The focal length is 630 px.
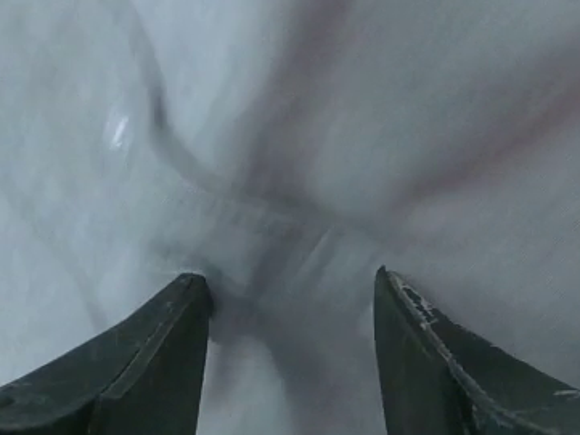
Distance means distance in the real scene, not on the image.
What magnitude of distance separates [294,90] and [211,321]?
0.195ft

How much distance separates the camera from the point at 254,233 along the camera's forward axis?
14.9cm

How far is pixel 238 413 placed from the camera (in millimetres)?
163

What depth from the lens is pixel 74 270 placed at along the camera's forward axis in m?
0.174

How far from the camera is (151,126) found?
0.519ft

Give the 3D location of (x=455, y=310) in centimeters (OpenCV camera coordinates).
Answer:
(4.1, 2.3, 15.8)

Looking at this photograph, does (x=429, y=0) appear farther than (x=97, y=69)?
No

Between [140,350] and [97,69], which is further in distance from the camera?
[97,69]

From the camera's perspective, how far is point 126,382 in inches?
3.25

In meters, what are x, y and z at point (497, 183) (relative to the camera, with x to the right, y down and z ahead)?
(0.048, -0.008, 0.147)

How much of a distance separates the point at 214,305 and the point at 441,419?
82mm

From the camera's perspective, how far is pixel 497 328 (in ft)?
0.511

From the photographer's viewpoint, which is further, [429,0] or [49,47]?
[49,47]

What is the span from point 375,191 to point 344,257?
0.69 inches

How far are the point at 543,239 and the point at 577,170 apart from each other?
1.8 centimetres

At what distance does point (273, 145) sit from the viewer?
14.5 cm

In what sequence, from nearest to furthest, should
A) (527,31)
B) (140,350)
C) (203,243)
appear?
1. (140,350)
2. (527,31)
3. (203,243)

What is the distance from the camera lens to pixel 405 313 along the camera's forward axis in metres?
0.113

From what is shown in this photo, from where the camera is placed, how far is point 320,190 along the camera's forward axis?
5.79 inches

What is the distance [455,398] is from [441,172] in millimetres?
78

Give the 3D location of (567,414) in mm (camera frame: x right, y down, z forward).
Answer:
(29, 21, 66)

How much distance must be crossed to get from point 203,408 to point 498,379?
10.1 cm

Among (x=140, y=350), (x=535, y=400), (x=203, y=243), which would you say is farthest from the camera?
(x=203, y=243)
